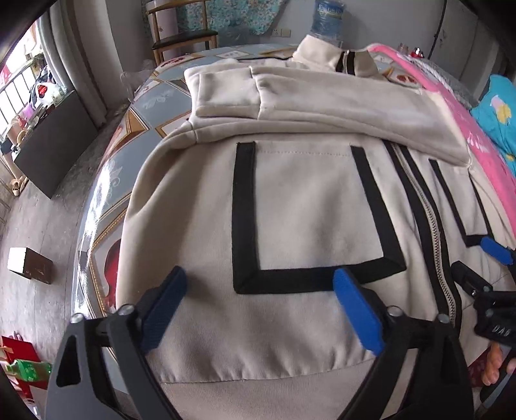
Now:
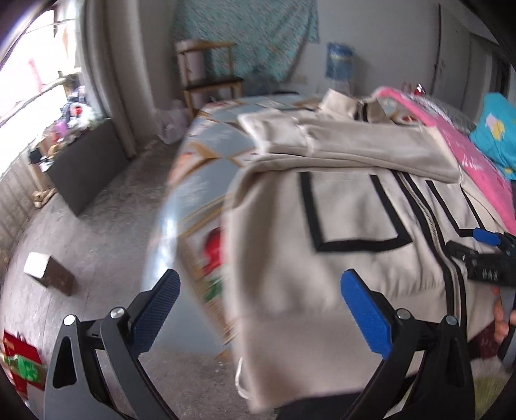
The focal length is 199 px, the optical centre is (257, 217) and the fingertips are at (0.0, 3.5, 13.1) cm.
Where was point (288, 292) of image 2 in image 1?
[189, 355]
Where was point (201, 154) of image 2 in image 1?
[129, 127]
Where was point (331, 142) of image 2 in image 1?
[296, 97]
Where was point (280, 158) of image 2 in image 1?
[214, 125]
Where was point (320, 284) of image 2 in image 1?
[237, 345]
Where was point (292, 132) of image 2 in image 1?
[242, 85]
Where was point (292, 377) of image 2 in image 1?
out of view
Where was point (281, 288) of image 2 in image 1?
[179, 349]
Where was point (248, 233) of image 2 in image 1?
[140, 259]
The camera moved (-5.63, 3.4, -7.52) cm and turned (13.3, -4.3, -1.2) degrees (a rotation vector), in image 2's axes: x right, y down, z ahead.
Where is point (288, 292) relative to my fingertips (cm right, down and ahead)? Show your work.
In image 1: (189, 355)
Lens distortion: too large to triangulate
Depth by eye: about 14.2 cm
Right of the camera: about 2.3 cm
Down from the camera: about 5.7 cm
From the fingertips = (right, down, depth) - fingertips = (2.3, 5.7, 14.2) - (0.0, 3.5, 13.1) = (2.3, 2.2, 1.1) cm
Between the fingers? no
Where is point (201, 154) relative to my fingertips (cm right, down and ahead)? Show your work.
In image 1: (129, 127)
Lens distortion: too large to triangulate
Depth by eye: about 31.1 cm
Right of the camera: about -9.4 cm
Down from the camera: about -10.5 cm
From the fingertips = (right, down, depth) - fingertips = (-9.4, -10.5, 31.1) - (0.0, 3.5, 13.1) = (-9.4, -14.0, 18.0) cm
Between the fingers? no
